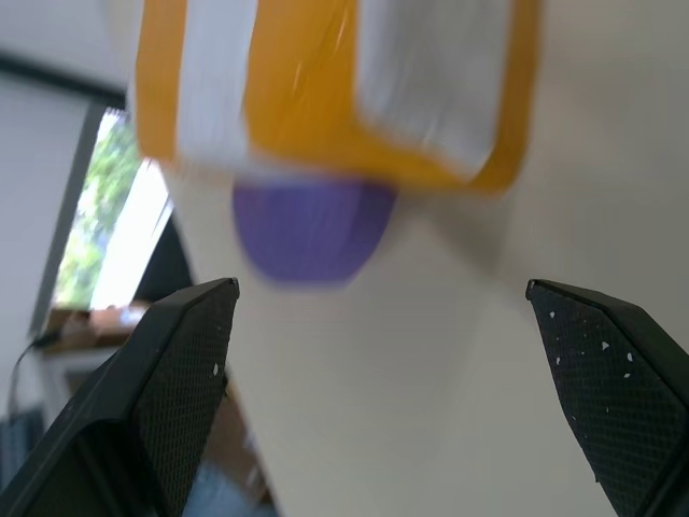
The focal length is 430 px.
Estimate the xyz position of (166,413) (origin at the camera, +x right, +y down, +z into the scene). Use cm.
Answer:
(-2.6, 2.3, 6.3)

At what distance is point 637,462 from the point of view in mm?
65

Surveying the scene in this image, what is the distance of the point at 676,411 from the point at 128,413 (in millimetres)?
74

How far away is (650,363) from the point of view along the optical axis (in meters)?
0.063

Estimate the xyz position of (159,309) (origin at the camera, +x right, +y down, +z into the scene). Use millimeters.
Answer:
(-32, 9, 73)

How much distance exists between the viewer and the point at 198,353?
0.249 feet

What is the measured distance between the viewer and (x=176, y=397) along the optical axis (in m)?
0.066

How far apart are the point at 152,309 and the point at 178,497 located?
31mm

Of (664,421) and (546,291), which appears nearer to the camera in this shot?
(664,421)

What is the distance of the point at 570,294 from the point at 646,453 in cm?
3.1

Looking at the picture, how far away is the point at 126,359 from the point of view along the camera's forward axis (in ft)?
0.205

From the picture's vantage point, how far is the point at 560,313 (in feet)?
0.288

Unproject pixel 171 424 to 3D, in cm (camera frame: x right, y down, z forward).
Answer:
(-2.6, 2.5, 6.5)

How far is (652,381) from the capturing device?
0.204 ft

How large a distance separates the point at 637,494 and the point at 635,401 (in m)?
0.014

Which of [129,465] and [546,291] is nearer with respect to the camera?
[129,465]

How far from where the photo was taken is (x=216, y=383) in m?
0.085

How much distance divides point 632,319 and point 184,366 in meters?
0.076

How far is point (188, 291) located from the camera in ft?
0.284

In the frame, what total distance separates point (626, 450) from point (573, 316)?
0.025 m

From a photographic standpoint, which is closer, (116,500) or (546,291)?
(116,500)
